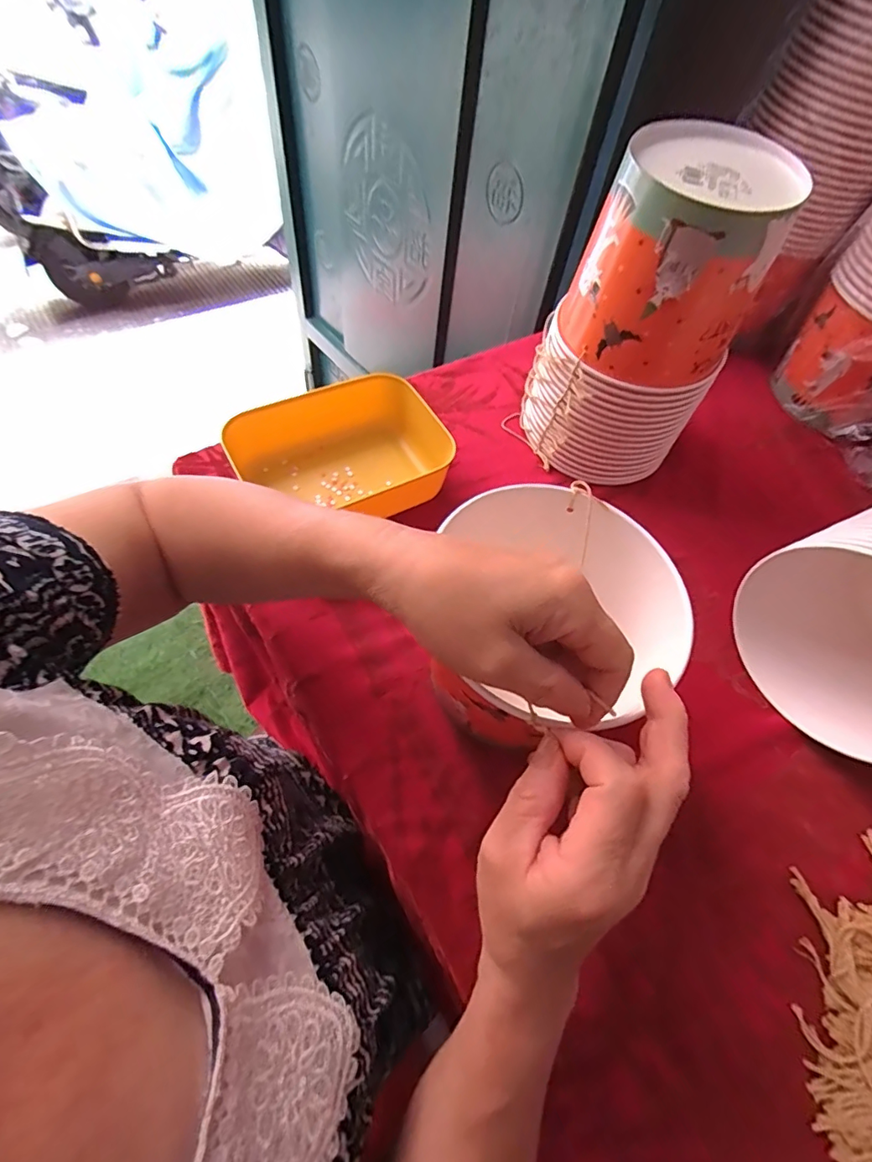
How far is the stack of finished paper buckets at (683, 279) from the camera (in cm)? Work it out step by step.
Opposite edges: (741, 128), (567, 476)
Physical size ~ 35.3 cm
Apparent size = sqrt((741 - 567)**2 + (476 - 128)**2) = 389 px
Focal length ~ 500 px
Depth = focal length * physical size / apparent size = 500 * 35.3 / 389 = 45.4 cm
